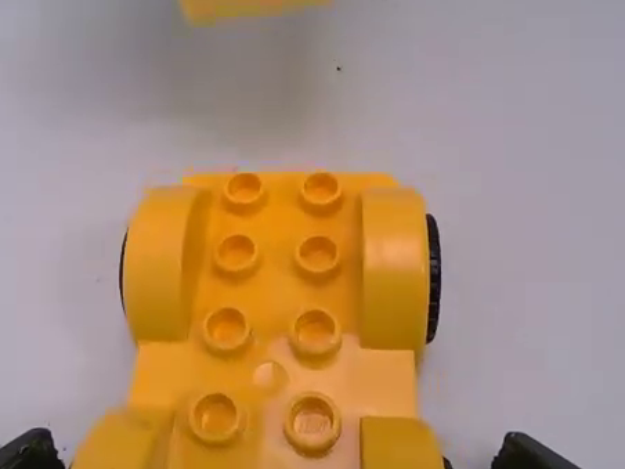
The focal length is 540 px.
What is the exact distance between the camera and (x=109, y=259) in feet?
0.44

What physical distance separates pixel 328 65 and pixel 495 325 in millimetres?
97

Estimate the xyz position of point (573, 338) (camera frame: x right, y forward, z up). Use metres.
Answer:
(0.056, 0.120, -0.023)

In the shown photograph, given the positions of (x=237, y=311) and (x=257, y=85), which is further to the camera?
(x=257, y=85)

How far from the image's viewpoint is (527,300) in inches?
4.93

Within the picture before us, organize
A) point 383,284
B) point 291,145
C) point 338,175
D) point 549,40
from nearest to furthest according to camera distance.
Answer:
point 383,284
point 338,175
point 291,145
point 549,40

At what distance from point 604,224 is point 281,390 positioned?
9.3 cm

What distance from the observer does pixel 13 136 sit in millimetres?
162

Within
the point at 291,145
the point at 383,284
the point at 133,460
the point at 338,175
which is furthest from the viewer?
the point at 291,145

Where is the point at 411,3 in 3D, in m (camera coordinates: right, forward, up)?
(0.033, 0.189, 0.078)

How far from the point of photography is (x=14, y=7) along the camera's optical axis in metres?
0.20

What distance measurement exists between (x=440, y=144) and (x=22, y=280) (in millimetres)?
117

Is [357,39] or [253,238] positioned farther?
[357,39]

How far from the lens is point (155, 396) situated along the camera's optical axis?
91 millimetres

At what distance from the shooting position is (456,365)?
0.12m

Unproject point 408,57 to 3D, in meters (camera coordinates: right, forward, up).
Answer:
(0.030, 0.174, 0.055)

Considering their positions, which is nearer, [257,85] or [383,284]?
[383,284]

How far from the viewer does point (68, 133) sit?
0.531ft

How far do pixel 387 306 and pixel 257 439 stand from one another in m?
0.03

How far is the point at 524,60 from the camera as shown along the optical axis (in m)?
0.17

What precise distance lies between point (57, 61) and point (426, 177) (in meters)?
0.13

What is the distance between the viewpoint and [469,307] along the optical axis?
125 mm

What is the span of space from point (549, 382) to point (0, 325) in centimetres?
12.6
